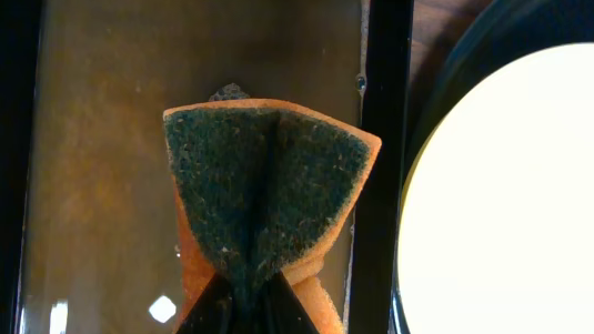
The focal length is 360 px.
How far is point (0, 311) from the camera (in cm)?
17.6
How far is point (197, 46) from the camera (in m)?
0.19
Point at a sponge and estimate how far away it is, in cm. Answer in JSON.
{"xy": [272, 162], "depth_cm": 8.6}
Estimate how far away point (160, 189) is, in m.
0.19
